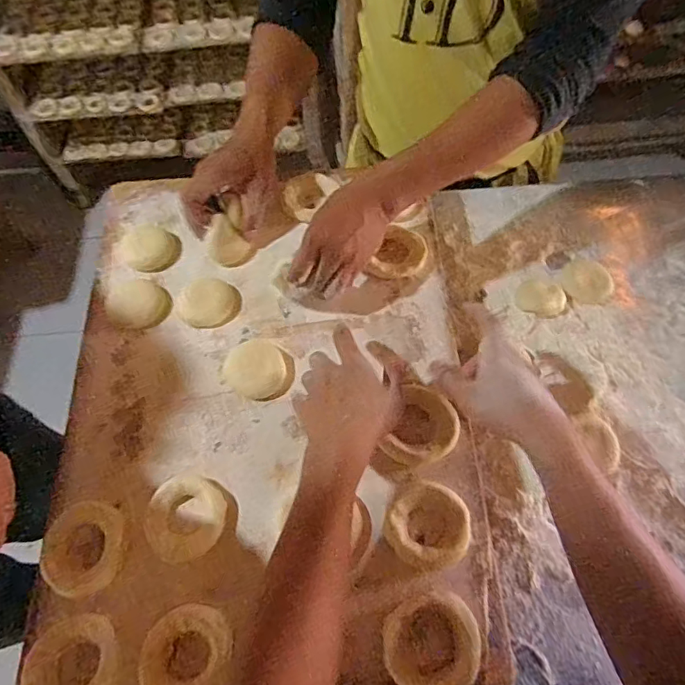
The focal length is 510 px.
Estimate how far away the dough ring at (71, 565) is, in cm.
47.3
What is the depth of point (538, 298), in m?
0.632
